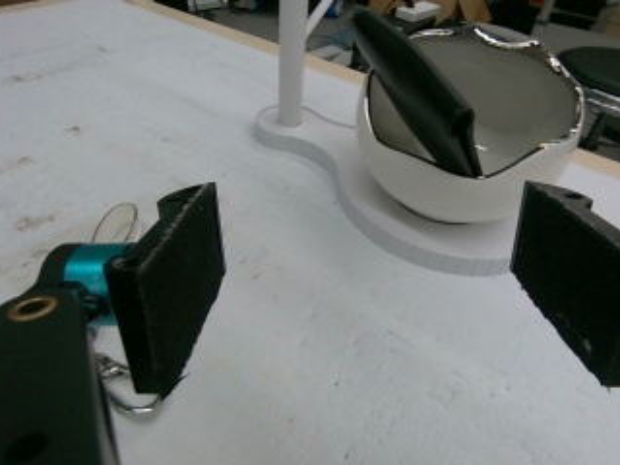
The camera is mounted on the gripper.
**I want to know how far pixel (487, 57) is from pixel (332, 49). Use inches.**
69.5 in

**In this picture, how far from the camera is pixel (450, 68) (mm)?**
283 mm

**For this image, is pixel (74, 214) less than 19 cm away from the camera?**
No

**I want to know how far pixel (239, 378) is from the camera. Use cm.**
20.4 cm

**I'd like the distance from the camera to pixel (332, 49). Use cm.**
188.4 cm

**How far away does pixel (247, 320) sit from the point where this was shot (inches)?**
9.0 in

